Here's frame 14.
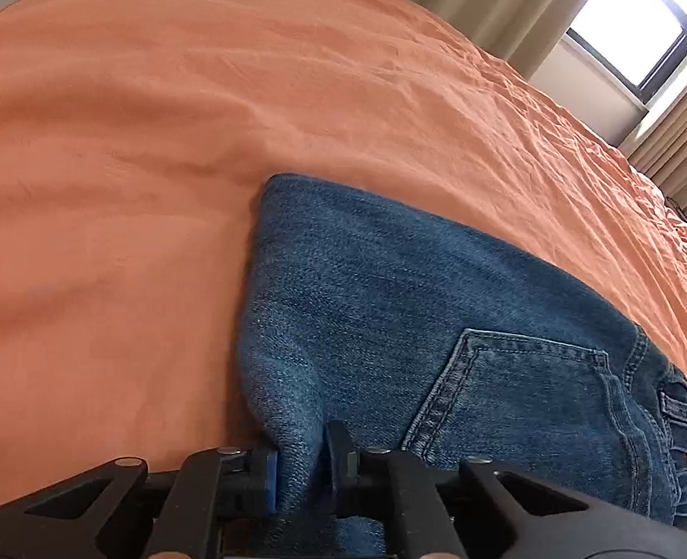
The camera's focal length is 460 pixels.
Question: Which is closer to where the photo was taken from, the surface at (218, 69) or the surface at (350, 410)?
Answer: surface at (350, 410)

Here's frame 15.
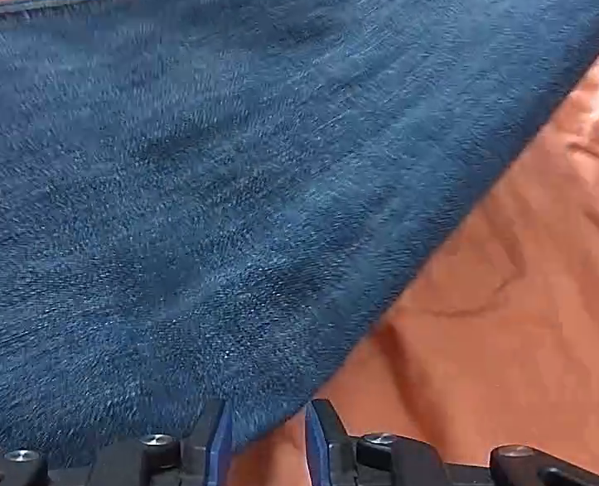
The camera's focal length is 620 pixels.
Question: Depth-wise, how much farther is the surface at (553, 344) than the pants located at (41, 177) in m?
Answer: 0.039

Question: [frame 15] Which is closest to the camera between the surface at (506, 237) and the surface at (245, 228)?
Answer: surface at (245, 228)

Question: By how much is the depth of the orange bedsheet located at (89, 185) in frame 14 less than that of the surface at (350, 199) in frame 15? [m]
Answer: 0.067

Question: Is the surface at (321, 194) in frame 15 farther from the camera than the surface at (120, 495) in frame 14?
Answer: yes

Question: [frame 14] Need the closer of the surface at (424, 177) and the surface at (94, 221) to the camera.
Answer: surface at (94, 221)

